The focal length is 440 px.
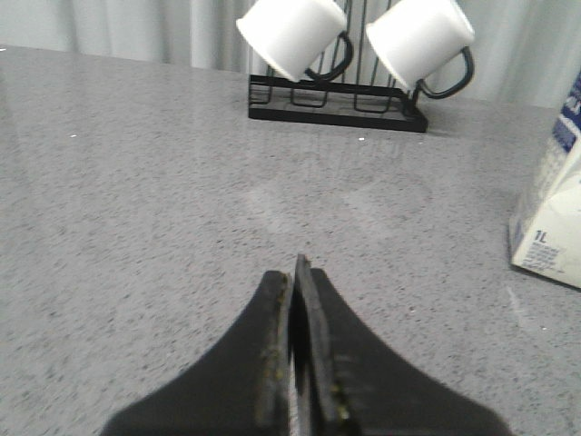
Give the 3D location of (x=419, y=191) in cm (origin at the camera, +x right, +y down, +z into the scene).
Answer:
(12.6, -0.7, 43.6)

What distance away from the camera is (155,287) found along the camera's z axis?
11.36 inches

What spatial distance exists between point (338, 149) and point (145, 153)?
205mm

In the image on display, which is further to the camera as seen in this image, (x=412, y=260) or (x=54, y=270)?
(x=412, y=260)

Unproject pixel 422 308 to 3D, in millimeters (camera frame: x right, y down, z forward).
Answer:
(88, 74, 299)

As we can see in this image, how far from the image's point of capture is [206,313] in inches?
10.79

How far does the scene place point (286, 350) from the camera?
8.2cm

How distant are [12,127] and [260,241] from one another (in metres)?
0.303

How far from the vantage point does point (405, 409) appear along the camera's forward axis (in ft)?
0.198

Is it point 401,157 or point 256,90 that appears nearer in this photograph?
point 401,157

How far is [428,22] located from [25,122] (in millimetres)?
433

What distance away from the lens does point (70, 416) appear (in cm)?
21.2

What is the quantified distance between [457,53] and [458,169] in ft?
0.421

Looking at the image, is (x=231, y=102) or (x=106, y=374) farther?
(x=231, y=102)

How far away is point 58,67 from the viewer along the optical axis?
2.045ft

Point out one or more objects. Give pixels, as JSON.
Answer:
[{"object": "black wire rack", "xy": [336, 98]}]

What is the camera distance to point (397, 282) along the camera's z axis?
317 mm

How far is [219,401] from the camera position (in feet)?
0.200
